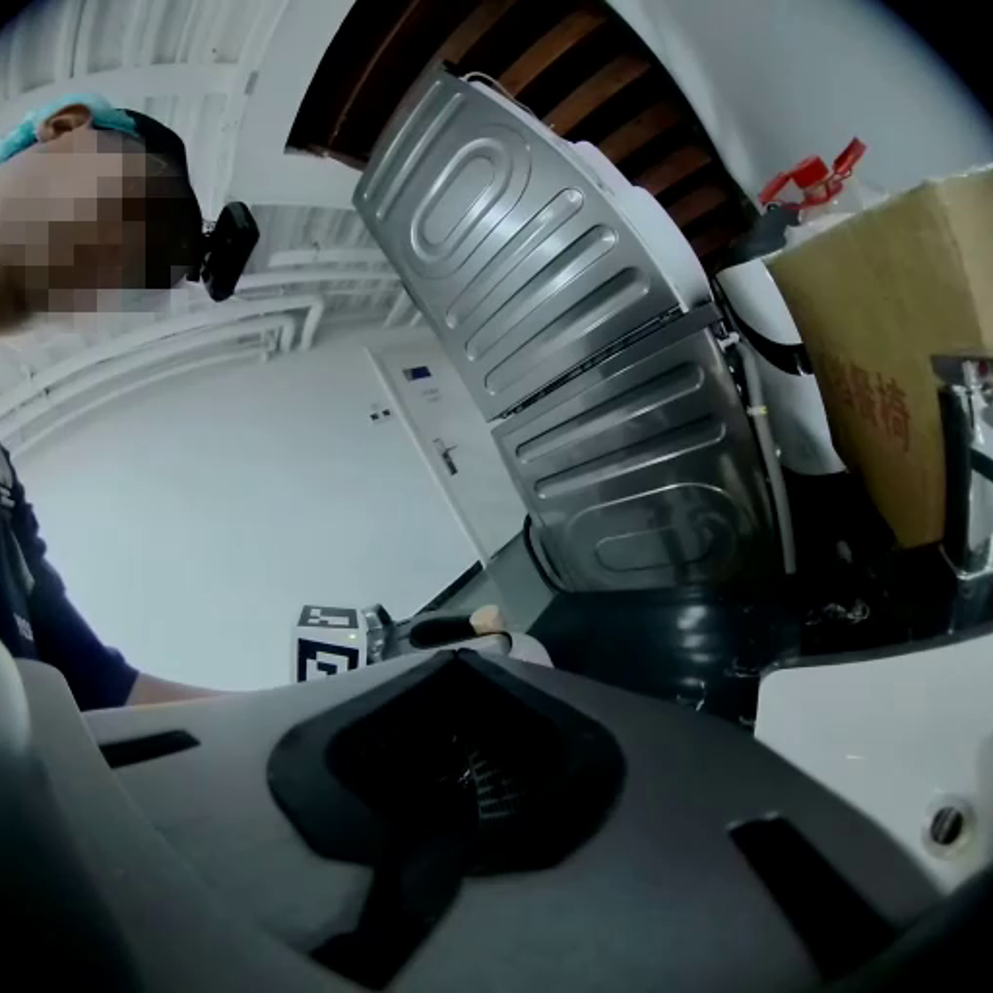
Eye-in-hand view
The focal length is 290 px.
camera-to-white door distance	2485 mm
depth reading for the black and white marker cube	205 mm
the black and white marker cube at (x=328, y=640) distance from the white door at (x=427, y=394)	2528 mm
